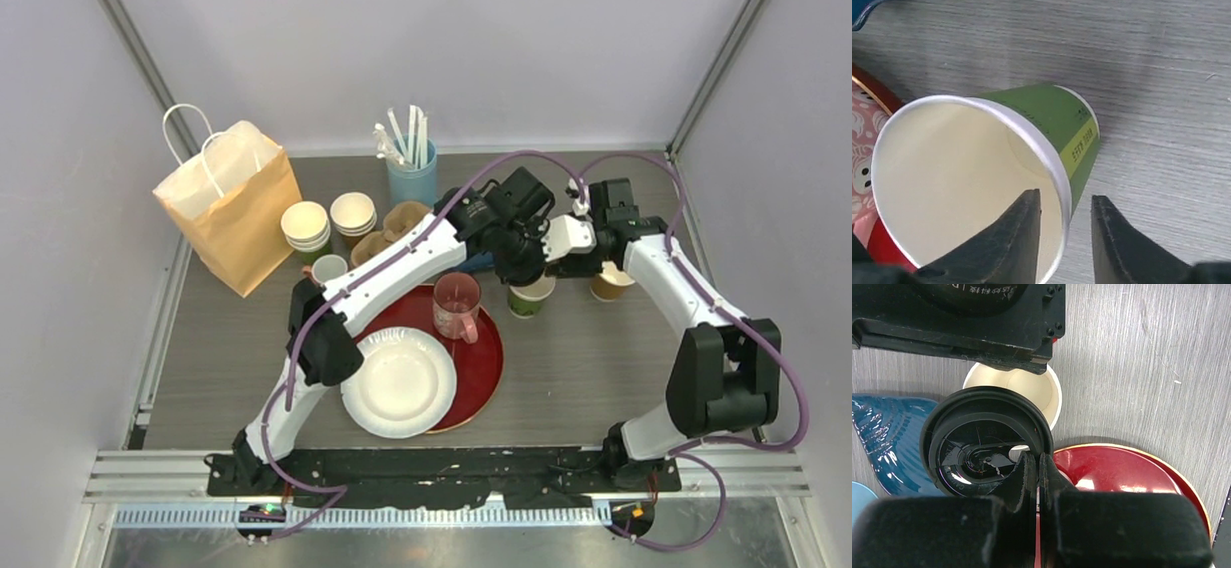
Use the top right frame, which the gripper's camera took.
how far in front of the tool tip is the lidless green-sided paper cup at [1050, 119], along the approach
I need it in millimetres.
about 37 mm
